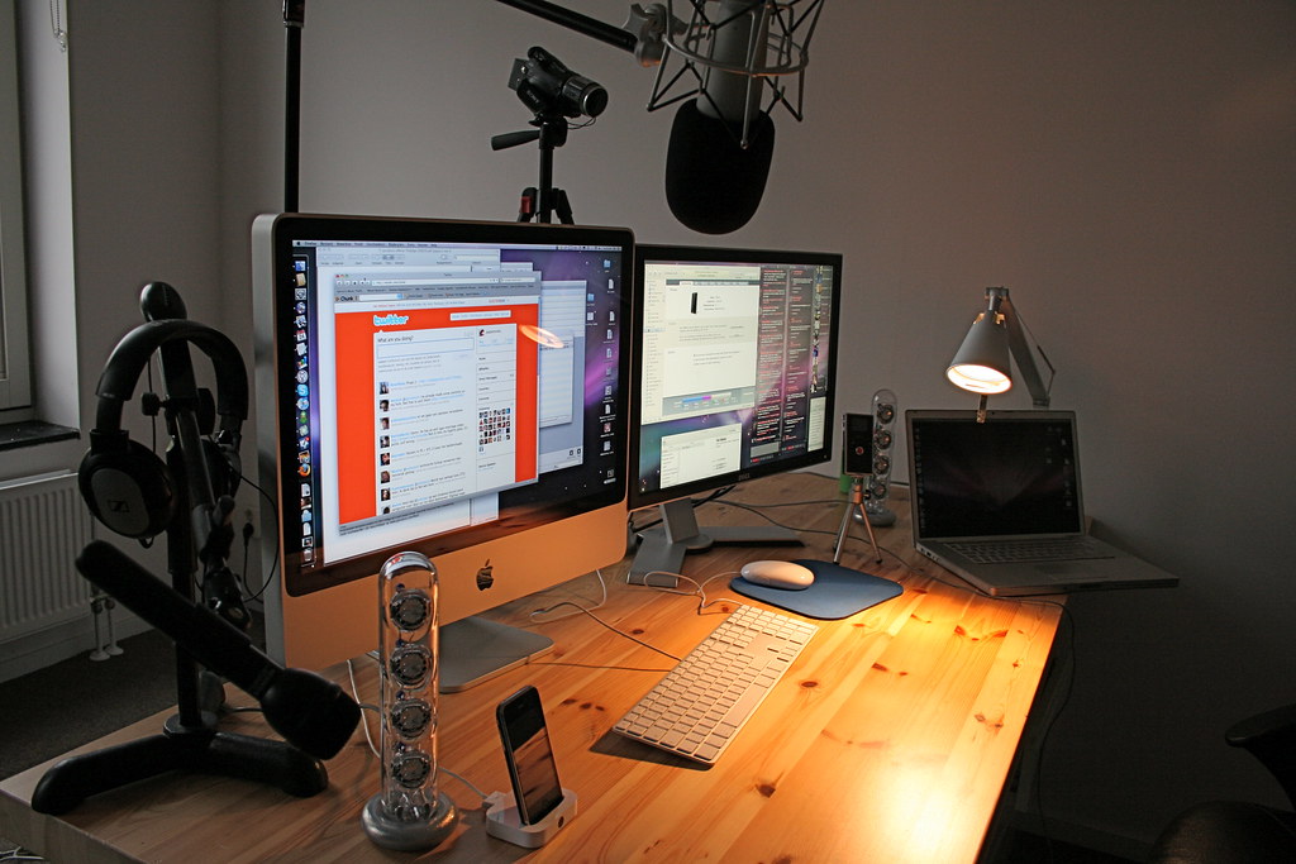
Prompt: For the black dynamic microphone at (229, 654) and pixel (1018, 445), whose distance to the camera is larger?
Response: pixel (1018, 445)

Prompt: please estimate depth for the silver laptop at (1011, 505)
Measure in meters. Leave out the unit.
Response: 1.98

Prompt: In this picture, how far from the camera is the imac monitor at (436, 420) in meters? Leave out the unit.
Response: 1.31

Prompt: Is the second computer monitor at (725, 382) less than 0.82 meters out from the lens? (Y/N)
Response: N

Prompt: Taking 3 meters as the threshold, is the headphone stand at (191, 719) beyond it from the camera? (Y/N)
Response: N

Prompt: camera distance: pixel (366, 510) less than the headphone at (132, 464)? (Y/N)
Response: N

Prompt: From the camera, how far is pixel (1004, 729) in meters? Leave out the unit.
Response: 1.33

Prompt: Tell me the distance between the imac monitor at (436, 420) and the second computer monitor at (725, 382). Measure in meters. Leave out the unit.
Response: 0.57

